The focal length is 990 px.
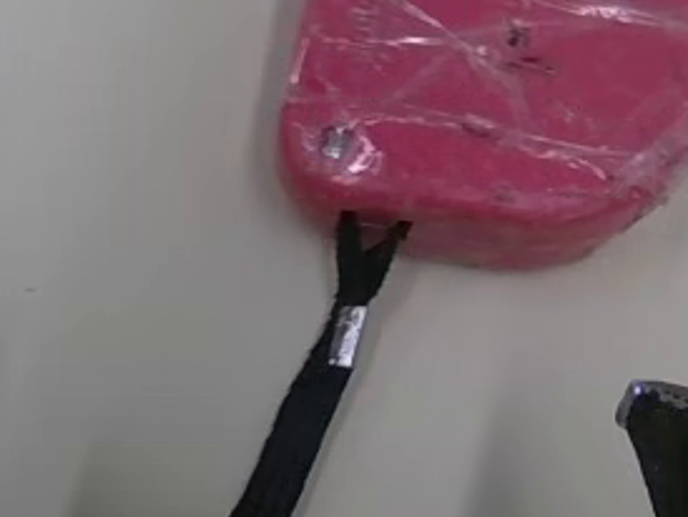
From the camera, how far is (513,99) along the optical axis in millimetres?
142

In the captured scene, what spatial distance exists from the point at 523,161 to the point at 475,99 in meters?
0.01

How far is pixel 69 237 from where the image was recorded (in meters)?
0.14

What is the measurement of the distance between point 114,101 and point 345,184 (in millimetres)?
40

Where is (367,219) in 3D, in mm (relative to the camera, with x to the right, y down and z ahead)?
(3, -5, 141)

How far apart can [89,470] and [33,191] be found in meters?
0.04

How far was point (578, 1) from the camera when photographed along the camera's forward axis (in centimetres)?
15.0

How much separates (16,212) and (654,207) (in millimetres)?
92

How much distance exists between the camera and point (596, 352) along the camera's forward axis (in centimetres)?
14.1

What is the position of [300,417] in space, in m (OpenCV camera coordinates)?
(-0.006, 0.021, 0.130)

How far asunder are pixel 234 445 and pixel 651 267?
6.6cm

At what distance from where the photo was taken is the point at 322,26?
0.15m

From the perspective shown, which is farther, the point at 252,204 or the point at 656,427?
the point at 252,204

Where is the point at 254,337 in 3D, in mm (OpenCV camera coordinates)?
(-13, 11, 136)

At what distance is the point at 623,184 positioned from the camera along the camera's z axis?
0.14 metres

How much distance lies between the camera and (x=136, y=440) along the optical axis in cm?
12.6

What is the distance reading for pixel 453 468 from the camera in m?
0.13

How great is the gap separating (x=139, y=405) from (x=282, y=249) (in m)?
0.03

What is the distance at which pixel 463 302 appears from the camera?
142 millimetres

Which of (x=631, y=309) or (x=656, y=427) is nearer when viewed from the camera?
(x=656, y=427)
